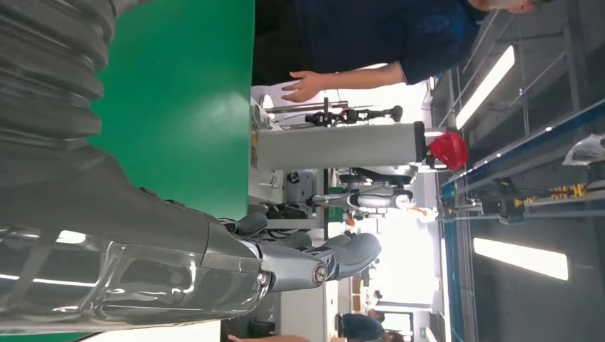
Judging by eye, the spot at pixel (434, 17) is 37.4 inches from the camera.
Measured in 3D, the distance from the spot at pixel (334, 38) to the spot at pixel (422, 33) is 11.0 inches.
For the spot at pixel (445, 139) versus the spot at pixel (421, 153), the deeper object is the spot at pixel (445, 139).
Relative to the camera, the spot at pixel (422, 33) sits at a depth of 38.2 inches.
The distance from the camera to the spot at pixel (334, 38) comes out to 39.9 inches.
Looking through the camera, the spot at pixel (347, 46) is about 40.1 inches away.
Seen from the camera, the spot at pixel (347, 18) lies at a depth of 38.6 inches.
